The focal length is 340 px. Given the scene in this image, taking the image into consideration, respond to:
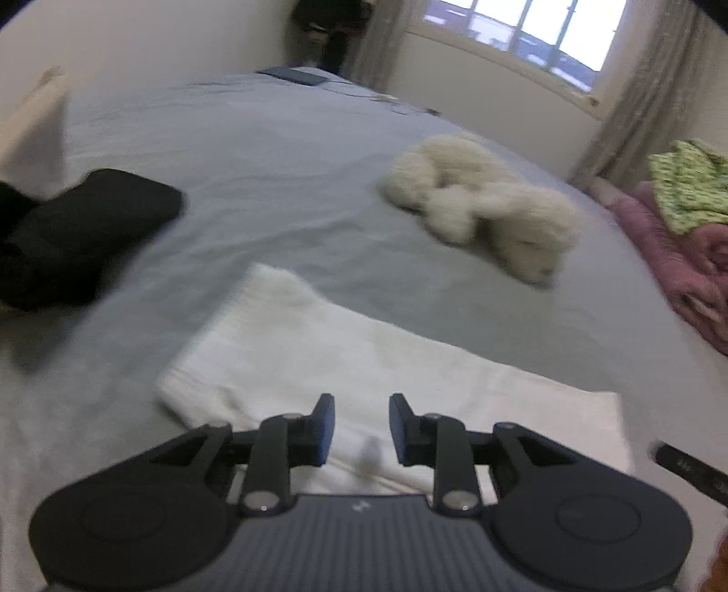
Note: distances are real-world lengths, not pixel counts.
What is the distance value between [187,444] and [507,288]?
36.0 centimetres

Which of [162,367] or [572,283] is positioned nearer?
[162,367]

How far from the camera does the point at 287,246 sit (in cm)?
29.3

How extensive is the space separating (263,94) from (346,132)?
0.360m

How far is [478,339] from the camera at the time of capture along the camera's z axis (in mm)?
283

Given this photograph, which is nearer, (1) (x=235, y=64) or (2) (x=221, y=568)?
(2) (x=221, y=568)

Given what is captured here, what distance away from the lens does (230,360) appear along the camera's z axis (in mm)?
179

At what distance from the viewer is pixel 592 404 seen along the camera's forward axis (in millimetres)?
257

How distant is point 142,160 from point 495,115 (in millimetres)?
2279

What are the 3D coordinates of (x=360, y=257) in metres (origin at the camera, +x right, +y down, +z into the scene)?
(-0.002, -0.056, 0.314)

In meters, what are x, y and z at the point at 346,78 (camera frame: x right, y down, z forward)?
(-0.117, -1.746, 2.017)

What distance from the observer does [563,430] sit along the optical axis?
0.226 metres

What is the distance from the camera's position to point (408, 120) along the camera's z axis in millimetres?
902

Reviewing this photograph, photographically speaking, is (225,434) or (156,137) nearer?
(225,434)

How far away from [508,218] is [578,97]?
2.208 m

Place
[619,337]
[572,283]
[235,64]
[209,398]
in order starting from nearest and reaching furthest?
[209,398] < [619,337] < [572,283] < [235,64]

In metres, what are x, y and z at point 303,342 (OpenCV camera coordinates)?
(-0.036, 0.015, 0.209)

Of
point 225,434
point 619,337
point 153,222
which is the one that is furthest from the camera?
point 619,337

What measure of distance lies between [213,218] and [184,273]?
85 millimetres

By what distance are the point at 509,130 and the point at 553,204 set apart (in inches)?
81.89

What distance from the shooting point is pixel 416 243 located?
14.31 inches

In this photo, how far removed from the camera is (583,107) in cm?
156.0

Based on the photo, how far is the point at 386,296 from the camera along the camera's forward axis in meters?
0.286
